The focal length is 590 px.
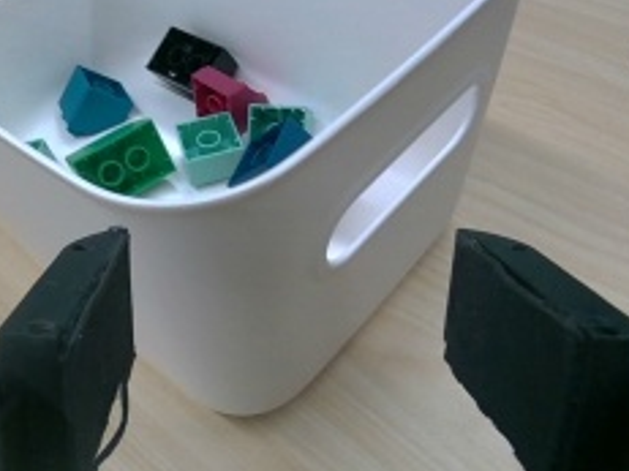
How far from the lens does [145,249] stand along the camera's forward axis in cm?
14.4

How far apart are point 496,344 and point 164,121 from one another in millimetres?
304

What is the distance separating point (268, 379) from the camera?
21.0 cm

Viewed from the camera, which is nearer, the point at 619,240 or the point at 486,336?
the point at 486,336

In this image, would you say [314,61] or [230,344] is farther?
[314,61]

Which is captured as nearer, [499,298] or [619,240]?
[499,298]

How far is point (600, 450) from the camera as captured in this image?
7.7 centimetres

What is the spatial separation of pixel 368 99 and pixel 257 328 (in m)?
0.08

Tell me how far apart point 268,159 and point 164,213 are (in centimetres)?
14.6

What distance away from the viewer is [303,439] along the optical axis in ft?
0.79

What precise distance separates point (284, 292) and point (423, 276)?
5.25 inches

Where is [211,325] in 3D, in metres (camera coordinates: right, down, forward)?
(-0.031, 0.027, 0.173)

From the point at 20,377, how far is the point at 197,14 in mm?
329

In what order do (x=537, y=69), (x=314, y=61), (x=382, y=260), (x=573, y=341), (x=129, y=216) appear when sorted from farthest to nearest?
1. (x=537, y=69)
2. (x=314, y=61)
3. (x=382, y=260)
4. (x=129, y=216)
5. (x=573, y=341)

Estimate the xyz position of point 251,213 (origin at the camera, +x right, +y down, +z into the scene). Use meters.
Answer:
(-0.015, -0.005, 0.134)

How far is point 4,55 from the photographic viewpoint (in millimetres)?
317

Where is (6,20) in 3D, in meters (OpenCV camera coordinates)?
(-0.171, -0.120, 0.308)

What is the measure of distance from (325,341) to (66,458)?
161 mm

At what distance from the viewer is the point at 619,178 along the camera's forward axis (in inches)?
12.96

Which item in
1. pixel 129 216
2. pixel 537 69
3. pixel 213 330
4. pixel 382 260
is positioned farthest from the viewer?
pixel 537 69

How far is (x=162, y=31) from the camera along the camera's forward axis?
374mm

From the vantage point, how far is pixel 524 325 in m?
0.08

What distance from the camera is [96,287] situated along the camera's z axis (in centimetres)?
7.7
